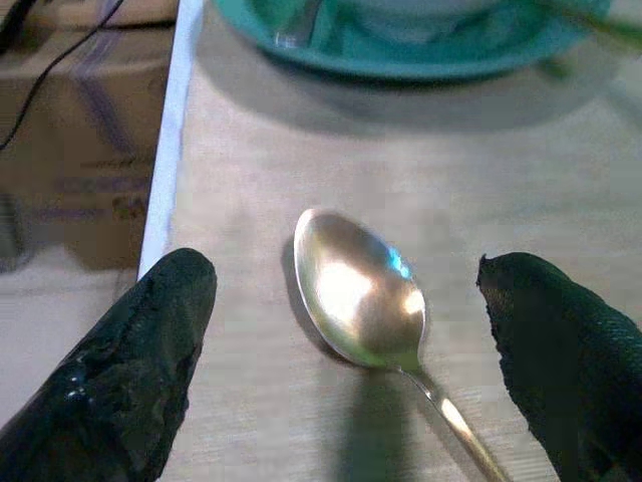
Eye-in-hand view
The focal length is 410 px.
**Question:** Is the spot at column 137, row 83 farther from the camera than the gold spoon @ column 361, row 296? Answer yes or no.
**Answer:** yes

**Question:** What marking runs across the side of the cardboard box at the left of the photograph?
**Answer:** A purple stripe

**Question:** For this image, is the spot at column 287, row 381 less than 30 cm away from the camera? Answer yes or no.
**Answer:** yes

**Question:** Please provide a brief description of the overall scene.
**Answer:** A shiny metal spoon lies on a pale tabletop between the dark fingers of a gripper. A teal dish holding a pale, rounded object is partly visible at the top of the view. To the left, beyond the edge of the table, there are brown cardboard boxes and a thin black cable.

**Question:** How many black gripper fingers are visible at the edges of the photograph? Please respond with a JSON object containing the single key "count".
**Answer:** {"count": 2}

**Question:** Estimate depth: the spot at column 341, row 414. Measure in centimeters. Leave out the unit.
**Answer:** 12.7

